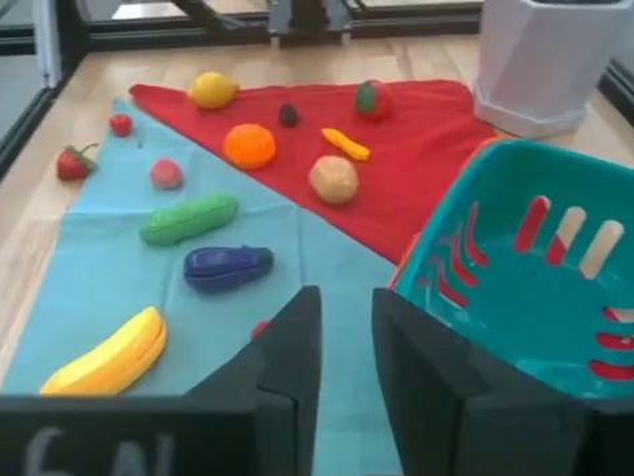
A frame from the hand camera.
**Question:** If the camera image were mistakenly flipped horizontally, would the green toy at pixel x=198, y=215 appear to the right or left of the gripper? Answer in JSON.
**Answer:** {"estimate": "right"}

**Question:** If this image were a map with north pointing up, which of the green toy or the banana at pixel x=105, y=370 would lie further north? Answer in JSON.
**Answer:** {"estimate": "the green toy"}

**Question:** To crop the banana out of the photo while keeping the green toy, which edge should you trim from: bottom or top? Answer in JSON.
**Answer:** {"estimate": "bottom"}

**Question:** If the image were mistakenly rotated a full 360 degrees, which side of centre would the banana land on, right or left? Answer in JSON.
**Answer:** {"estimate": "left"}

